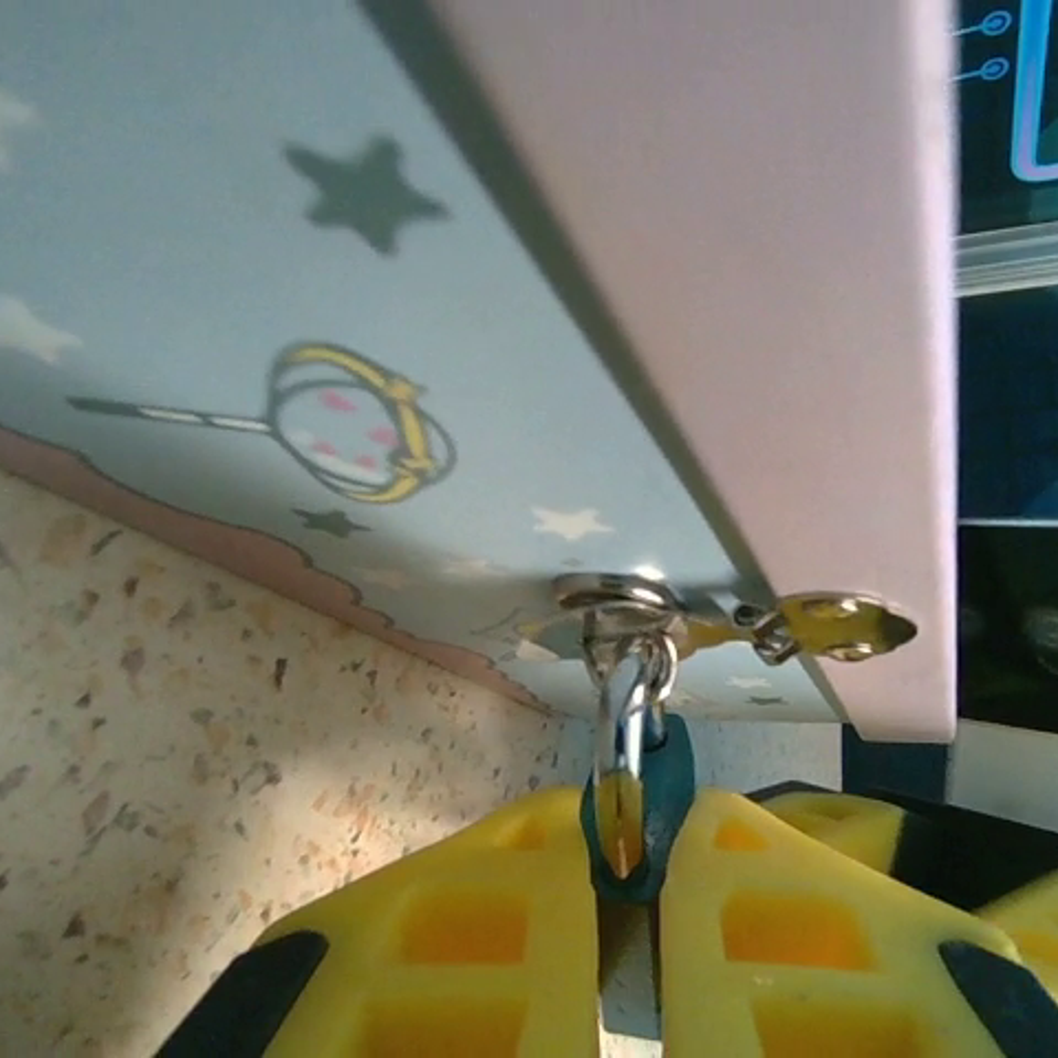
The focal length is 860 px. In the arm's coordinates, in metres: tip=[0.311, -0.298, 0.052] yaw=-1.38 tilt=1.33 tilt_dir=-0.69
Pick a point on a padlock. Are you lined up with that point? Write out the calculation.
Padlock: pixel (620, 761)
Going straight down, the gripper lands at: (316, 822)
Offset right in the image: about -0.014 m, after correcting for the viewing angle (in raw pixels, the point is right of the landing spot)
Offset up in the image: about 0.010 m
Image right, in the arm's axes = (cos(yaw), sin(yaw)) = (cos(-1.38), sin(-1.38)) = (0.190, -0.982)
Image up, in the arm's axes = (-sin(yaw), cos(yaw)) = (0.982, 0.190)
Move = offset right * image right + offset up * image up = -0.014 * (0.190, -0.982) + 0.010 * (0.982, 0.190) = (0.007, 0.016) m
New position = tip + move = (0.311, -0.298) + (0.007, 0.016) = (0.318, -0.282) m
Distance to move = sqrt(0.007^2 + 0.016^2) = 0.017 m
Lined up (within 0.02 m)? 0.017 < 0.02, so yes
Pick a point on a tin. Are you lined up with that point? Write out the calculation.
Tin: pixel (243, 265)
Going straight down, the gripper lands at: (316, 822)
Offset right in the image: about -0.059 m
Offset up in the image: about 0.039 m
Image right, in the arm's axes = (cos(yaw), sin(yaw)) = (cos(-1.38), sin(-1.38)) = (0.190, -0.982)
Image up, in the arm's axes = (-sin(yaw), cos(yaw)) = (0.982, 0.190)
Move = offset right * image right + offset up * image up = -0.059 * (0.190, -0.982) + 0.039 * (0.982, 0.190) = (0.027, 0.065) m
New position = tip + move = (0.311, -0.298) + (0.027, 0.065) = (0.338, -0.233) m
Distance to move = sqrt(0.027^2 + 0.065^2) = 0.070 m
Lined up (within 0.02 m)? 0.070 >= 0.02, so no
